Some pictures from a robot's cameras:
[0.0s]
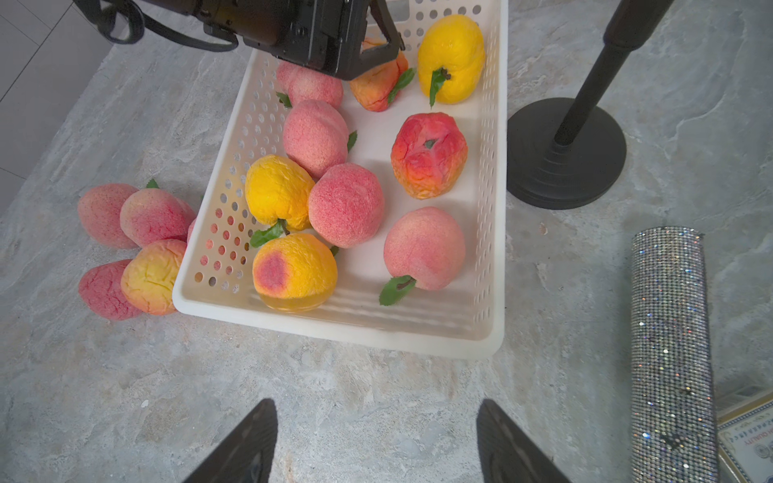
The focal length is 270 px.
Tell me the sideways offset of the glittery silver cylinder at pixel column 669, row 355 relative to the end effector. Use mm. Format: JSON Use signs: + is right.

{"right_mm": 199}

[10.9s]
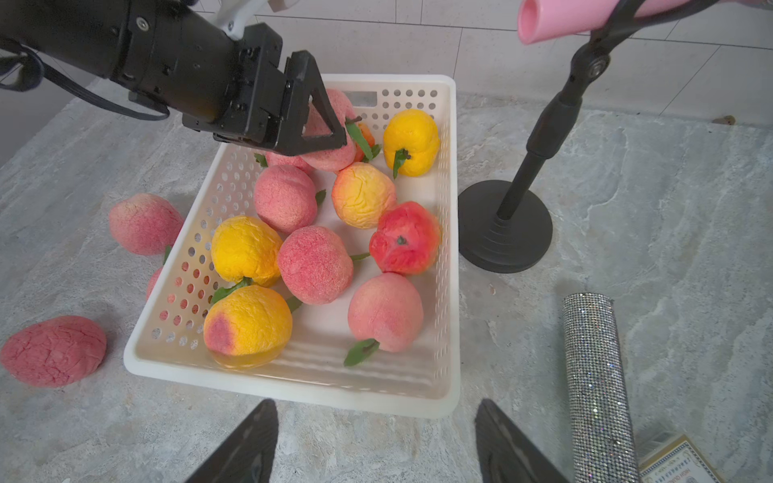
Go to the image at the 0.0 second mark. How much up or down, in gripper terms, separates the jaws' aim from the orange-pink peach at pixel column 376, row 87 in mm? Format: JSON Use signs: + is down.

{"down_mm": -108}

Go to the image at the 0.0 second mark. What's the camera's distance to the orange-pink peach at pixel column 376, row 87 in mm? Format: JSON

{"value_mm": 302}

